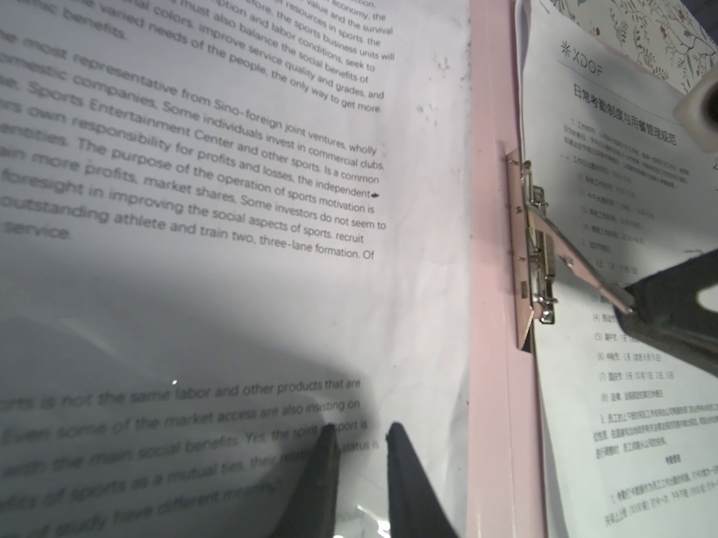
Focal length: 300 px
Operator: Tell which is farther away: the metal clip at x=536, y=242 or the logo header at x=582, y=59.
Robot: The logo header is further.
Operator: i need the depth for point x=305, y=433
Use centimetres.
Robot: It's 9.4 centimetres away.
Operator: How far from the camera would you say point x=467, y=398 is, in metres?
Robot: I'd estimate 0.122 metres.
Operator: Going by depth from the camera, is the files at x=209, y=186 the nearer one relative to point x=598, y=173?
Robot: Yep.
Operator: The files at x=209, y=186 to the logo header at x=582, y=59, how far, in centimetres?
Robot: They're about 25.0 centimetres apart.
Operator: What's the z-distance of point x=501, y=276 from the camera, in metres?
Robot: I'd say 0.142 metres.
